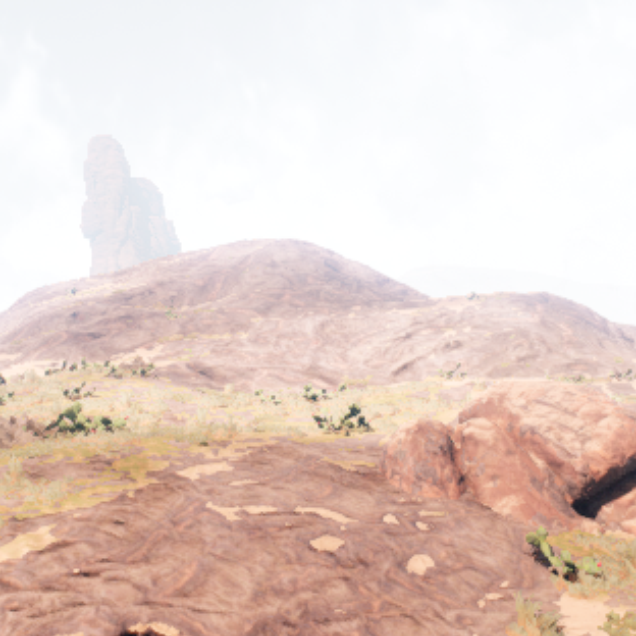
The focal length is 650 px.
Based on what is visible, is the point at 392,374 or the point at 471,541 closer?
the point at 471,541

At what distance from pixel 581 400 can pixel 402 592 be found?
555 cm

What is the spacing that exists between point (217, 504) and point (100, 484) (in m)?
1.64

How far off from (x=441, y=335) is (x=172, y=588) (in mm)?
26732

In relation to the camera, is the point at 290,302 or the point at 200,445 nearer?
the point at 200,445

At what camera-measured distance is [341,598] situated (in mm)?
7118

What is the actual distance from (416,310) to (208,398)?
2158 cm

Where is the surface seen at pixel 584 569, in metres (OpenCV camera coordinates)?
(3.12, 2.93, 8.03)

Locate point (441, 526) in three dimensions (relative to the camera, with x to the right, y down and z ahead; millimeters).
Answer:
(1646, 2770, 9087)

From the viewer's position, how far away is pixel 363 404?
17760mm

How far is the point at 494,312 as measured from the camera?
3438cm

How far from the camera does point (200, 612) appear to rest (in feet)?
21.4

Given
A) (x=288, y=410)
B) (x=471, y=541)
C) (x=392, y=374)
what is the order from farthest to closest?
(x=392, y=374)
(x=288, y=410)
(x=471, y=541)

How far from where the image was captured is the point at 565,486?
33.8 feet

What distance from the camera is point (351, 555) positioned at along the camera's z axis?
7863 millimetres

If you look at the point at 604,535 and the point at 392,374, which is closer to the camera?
the point at 604,535

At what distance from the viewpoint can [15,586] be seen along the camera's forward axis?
657 centimetres

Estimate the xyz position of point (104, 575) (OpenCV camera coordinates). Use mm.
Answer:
(-2143, 2563, 6843)

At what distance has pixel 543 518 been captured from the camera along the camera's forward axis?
9762mm

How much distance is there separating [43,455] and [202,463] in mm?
2316

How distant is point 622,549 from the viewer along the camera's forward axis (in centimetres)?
892

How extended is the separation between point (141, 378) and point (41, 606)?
47.7ft

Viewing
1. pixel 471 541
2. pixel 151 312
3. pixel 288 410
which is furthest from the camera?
pixel 151 312
